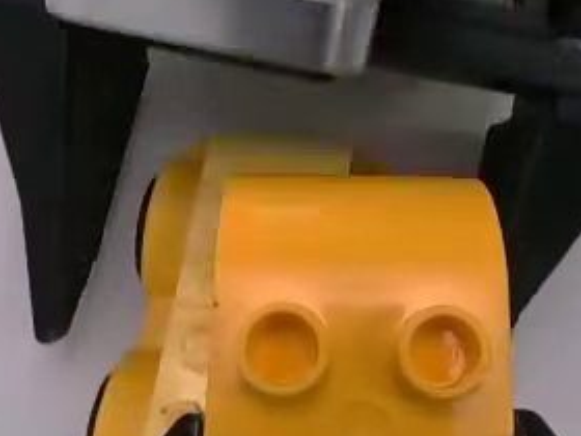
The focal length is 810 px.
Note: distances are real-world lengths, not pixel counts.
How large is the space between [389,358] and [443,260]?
1.2cm

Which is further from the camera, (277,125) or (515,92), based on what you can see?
(277,125)

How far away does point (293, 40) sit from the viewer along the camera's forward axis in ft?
0.38

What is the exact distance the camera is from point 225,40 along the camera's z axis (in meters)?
0.12

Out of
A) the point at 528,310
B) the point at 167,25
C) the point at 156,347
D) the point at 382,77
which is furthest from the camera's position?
the point at 382,77

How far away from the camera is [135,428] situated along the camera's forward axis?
16.3 centimetres

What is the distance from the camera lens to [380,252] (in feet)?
0.29

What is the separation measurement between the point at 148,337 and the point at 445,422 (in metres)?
0.10

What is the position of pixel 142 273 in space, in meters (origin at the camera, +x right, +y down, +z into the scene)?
(-0.033, 0.012, 0.185)

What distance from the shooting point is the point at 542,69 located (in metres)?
0.15

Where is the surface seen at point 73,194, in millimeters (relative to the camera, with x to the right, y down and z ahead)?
(-46, -5, 176)

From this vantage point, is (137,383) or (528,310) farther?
(528,310)

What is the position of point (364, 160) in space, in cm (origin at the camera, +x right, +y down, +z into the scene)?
(1.9, -1.5, 20.8)

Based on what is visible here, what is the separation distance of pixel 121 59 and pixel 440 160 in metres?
0.09

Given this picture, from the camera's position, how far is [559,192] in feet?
0.51

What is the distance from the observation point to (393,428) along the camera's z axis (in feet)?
0.27

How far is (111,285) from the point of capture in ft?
0.68

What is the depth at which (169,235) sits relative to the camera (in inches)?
7.12

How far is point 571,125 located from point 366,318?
3.27 inches

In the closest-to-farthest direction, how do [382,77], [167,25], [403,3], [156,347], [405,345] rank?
[405,345]
[167,25]
[403,3]
[156,347]
[382,77]

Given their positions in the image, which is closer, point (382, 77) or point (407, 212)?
point (407, 212)

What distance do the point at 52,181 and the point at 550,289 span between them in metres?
0.12

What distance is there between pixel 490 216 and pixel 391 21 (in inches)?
2.63
